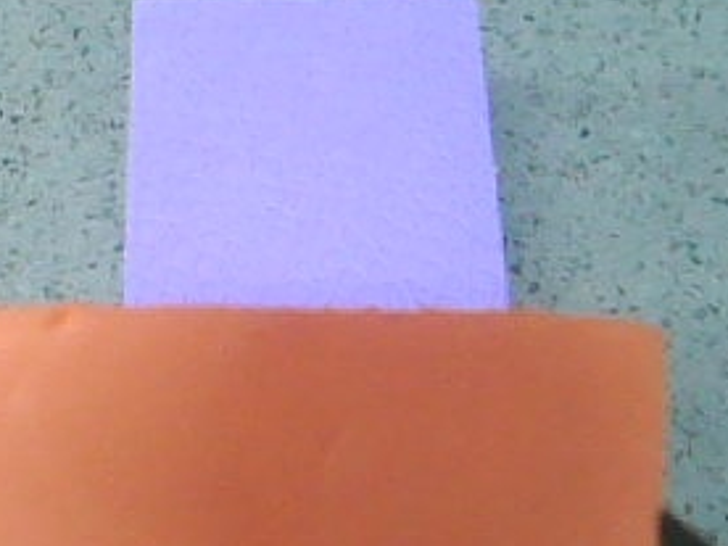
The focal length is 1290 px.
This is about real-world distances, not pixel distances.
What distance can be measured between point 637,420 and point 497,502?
12 mm

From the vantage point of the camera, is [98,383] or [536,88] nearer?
[98,383]

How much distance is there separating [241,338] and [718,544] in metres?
0.180

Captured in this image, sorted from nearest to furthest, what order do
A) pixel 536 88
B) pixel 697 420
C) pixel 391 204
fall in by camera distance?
pixel 391 204 → pixel 697 420 → pixel 536 88

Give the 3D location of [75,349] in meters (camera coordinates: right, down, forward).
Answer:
(-0.020, 0.005, 0.088)

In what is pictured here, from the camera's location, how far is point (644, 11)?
0.979 ft

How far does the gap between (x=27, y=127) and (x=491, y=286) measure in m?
0.126

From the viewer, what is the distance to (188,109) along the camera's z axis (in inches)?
8.42

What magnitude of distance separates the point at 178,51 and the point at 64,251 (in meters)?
0.066

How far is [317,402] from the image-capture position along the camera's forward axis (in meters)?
0.090

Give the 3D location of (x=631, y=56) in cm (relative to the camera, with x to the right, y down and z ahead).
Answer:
(5.9, -4.8, 29.3)

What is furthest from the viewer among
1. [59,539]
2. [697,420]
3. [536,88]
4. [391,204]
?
[536,88]

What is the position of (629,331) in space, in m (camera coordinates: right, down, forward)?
(0.019, 0.004, 0.095)

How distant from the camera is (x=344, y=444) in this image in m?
0.091

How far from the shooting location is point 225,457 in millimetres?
89

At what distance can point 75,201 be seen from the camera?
0.271 meters

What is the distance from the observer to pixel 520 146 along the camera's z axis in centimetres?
28.2

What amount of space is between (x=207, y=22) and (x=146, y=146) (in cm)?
2.7

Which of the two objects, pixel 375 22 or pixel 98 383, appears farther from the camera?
pixel 375 22

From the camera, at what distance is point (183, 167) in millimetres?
209

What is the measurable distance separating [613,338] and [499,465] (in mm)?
12

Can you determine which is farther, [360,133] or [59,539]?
[360,133]

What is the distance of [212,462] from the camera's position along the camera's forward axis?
0.292 feet
